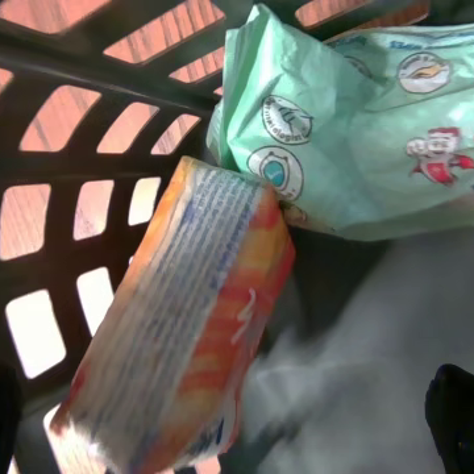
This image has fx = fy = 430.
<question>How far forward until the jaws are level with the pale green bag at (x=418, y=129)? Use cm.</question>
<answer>Roughly 2.7 centimetres ahead of the tips.</answer>
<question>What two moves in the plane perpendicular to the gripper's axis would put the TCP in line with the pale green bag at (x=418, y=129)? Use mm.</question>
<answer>Move 45 millimetres to the right and 52 millimetres up.</answer>
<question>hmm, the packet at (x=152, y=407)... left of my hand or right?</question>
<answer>Left, as far as I can tell.</answer>
